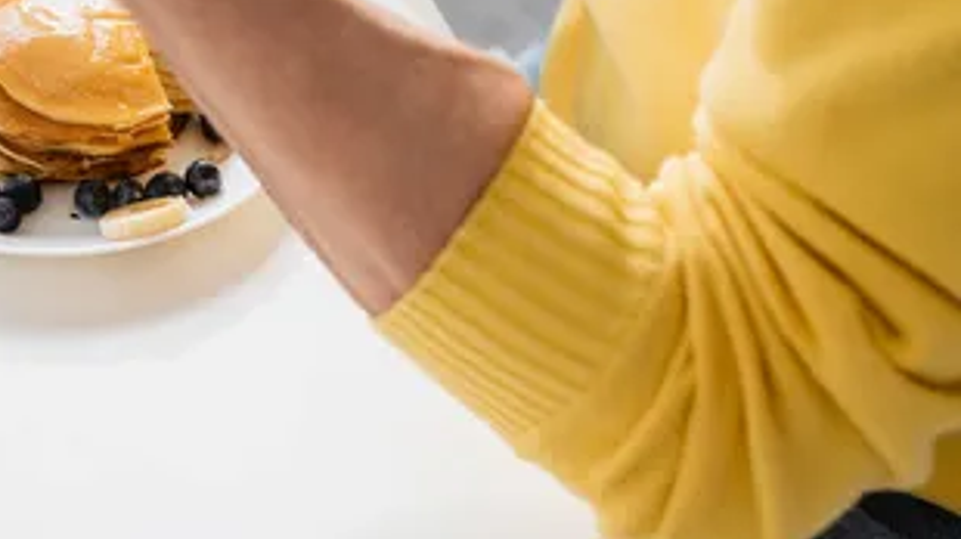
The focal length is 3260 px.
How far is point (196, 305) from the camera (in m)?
1.186
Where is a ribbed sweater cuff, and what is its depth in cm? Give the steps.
Location: (537, 283)
Endpoints: (466, 404), (609, 156)
Span in the image = √((609 − 466)² + (404 − 156)²) = 286 px
Actual span ≈ 9.5 cm
Distance = focal length × actual span / span in the image = 3260 × 9.5 / 286 = 108.3 cm
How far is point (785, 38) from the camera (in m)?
1.046
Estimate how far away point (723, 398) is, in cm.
107.9
